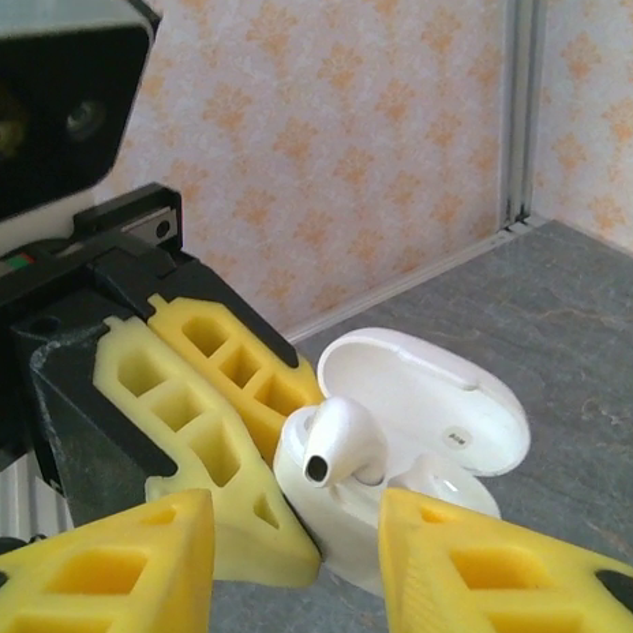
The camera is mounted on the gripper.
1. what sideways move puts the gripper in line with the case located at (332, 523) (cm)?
0.6 centimetres to the right.
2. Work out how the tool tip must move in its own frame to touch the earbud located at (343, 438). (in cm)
Travel 0.8 centimetres to the right, 1.2 centimetres up and 0.5 centimetres forward.
